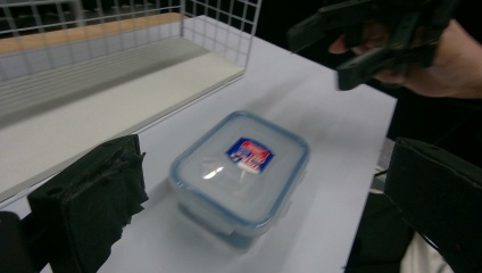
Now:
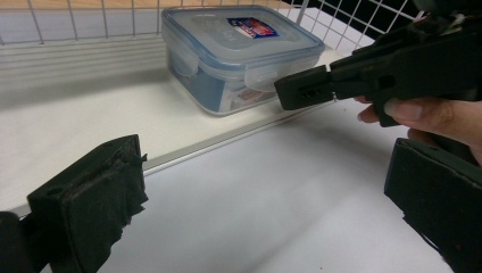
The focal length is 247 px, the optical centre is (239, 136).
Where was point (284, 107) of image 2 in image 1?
moved
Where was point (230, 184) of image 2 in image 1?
hidden
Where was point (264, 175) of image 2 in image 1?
[153, 155]
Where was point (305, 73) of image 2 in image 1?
moved
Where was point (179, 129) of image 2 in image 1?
[81, 138]
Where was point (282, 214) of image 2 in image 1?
[166, 176]
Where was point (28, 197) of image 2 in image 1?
on the gripper
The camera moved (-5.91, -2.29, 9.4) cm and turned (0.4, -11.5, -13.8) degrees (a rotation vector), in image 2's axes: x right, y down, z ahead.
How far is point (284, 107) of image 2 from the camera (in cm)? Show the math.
Match in image 1: it moved, so can't triangulate
Depth by eye ~ 19.3 cm
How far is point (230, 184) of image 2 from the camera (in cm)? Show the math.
Match in image 1: hidden, so can't triangulate
Depth by eye ~ 16.9 cm
